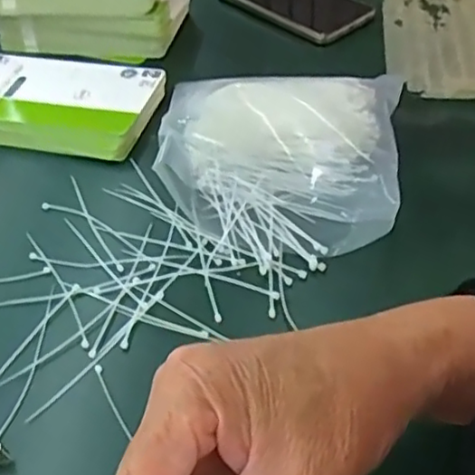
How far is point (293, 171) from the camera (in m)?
0.452
